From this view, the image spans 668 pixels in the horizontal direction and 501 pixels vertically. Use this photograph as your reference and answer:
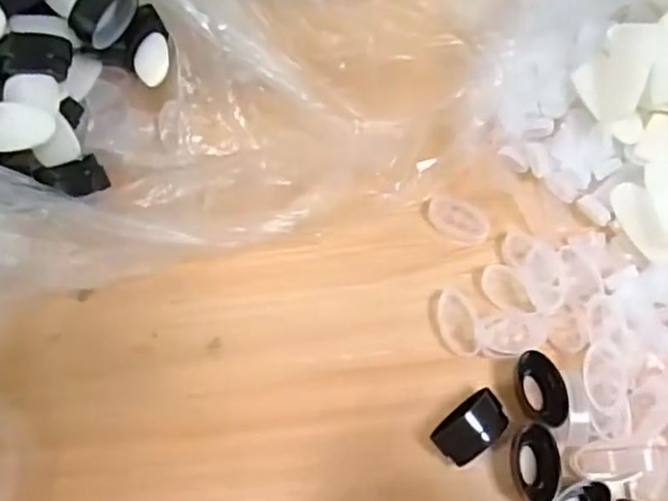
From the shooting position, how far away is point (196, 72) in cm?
32.7

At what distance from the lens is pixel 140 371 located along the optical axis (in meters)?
0.32

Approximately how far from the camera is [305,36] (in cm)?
29.9

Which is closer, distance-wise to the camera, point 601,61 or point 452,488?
point 452,488

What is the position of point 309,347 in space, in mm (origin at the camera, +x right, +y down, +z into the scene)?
(-12, 47, 324)

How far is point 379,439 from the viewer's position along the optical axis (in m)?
0.31

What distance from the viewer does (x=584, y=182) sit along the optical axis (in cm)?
33.4

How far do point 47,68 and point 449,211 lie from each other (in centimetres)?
20.4

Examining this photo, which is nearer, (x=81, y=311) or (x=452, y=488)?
(x=452, y=488)

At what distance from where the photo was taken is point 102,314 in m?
0.33

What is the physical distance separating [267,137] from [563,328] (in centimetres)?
17.4

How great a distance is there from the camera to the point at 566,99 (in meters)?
0.34

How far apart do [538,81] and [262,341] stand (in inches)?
7.67

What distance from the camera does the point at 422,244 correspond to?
33.7cm

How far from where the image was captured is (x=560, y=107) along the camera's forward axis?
1.121 feet

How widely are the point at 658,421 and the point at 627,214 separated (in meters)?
0.10

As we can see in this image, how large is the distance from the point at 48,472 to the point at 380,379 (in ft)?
0.50

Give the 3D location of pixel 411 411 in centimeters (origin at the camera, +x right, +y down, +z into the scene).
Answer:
(3.6, 7.5, 31.0)

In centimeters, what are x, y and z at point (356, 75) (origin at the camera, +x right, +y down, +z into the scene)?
(1.0, -7.9, 30.3)

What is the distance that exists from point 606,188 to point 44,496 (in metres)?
0.30

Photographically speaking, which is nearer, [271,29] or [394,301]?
[271,29]
